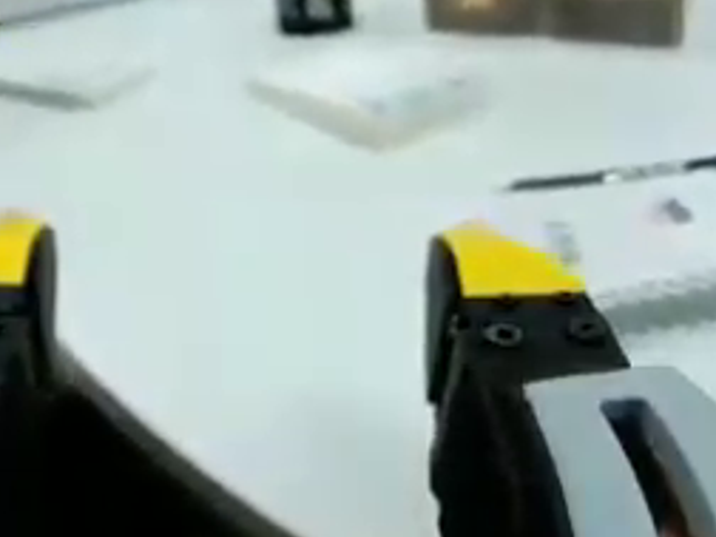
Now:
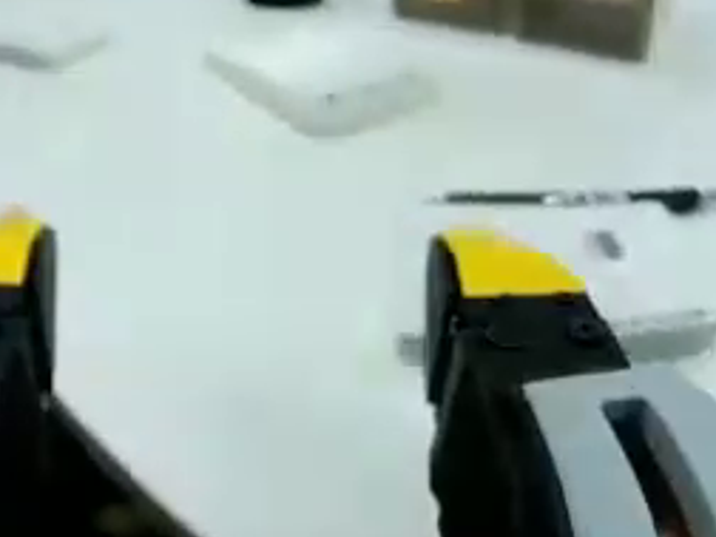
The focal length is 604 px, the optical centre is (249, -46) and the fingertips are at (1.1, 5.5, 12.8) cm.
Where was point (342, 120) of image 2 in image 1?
[390, 130]
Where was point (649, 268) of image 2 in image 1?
[715, 227]
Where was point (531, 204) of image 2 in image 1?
[592, 184]
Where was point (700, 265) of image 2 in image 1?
out of view
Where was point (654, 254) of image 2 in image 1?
out of view
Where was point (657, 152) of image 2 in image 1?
[706, 124]
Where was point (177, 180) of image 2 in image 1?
[229, 200]
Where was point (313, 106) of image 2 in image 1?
[360, 118]
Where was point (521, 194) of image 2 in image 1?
[580, 176]
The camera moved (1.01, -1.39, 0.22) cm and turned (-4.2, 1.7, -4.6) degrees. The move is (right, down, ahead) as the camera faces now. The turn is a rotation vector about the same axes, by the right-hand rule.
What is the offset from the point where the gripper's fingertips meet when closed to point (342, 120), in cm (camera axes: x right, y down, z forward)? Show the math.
Same point in image 1: (390, 130)
Lens distortion: small
Corrected for the turn = (390, 130) rotated by (4.2, -1.7, 4.6) degrees = (356, 92)
Shift in y = 92 − 120 = -28 px
Pixels from centre = 92 − (-46) = 138 px
Depth = (focal length × move down − pixels from centre × move ahead) / shift = (604 × (-1.39) − 138 × 0.22) / (-28) = (-839.56 − 30.36) / (-28) = -869.92 / (-28) = 31.1 cm
Right of the camera ≈ 4.9 cm
Down from the camera ≈ 8.8 cm
Offset = (right, down, depth) − fingertips = (4.9, 8.8, 31.1) − (1.1, 5.5, 12.8) = (3.8, 3.3, 18.3) cm
Is that point where the fingertips would close? no
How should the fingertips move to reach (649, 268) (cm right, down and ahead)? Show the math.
Same point in image 1: (715, 227)
Lens distortion: too large to triangulate
Estimated depth ≈ 16.2 cm
Right of the camera ≈ 14.6 cm
Down from the camera ≈ 11.4 cm
Offset = (right, down, depth) − fingertips = (14.6, 11.4, 16.2) − (1.1, 5.5, 12.8) = (13.5, 5.9, 3.4) cm
Is that point where the fingertips would close? no
